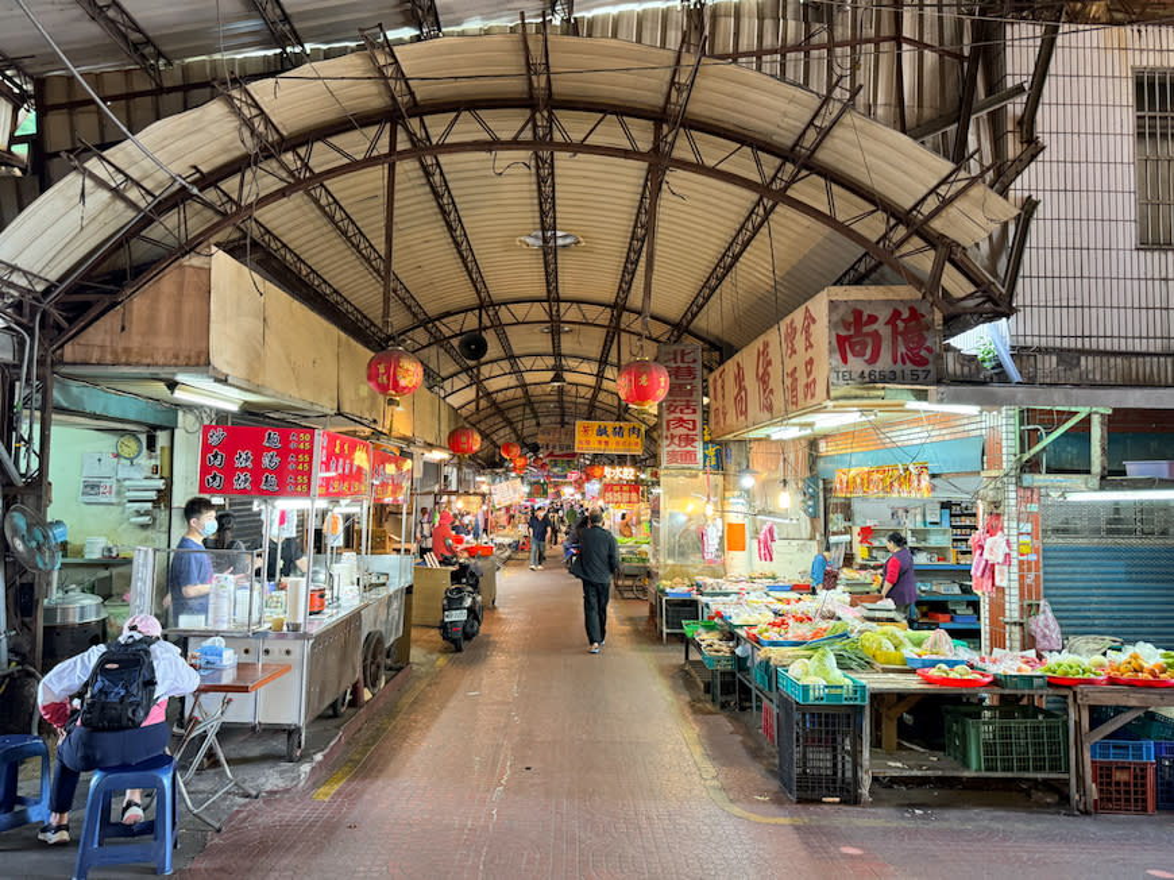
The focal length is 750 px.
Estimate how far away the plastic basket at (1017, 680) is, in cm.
550.8
